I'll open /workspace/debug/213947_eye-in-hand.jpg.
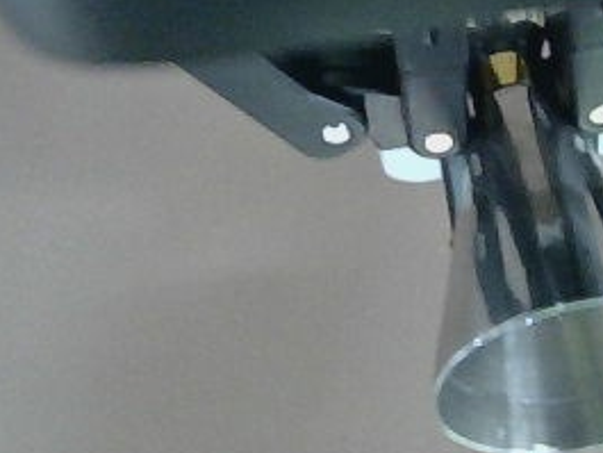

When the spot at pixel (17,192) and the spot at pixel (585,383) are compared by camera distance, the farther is the spot at pixel (17,192).
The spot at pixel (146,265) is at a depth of 36 cm.
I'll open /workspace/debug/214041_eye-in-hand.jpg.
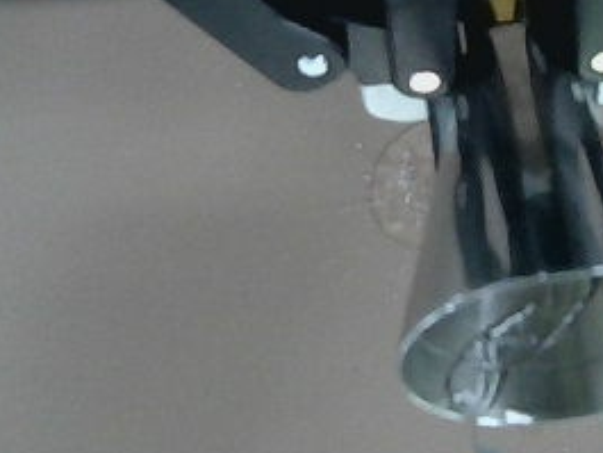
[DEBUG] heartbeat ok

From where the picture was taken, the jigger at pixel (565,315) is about 18 cm away.
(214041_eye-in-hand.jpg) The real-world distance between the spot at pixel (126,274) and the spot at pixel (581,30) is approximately 22 cm.
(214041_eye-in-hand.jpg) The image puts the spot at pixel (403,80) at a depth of 17 cm.
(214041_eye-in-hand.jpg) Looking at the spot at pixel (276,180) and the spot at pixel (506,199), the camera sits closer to the spot at pixel (506,199).
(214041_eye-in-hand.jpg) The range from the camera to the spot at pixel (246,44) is 16 cm.
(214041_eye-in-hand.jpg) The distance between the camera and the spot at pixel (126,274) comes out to 36 cm.
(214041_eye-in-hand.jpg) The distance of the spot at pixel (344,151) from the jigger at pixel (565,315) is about 17 cm.
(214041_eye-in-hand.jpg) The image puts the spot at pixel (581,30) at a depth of 16 cm.
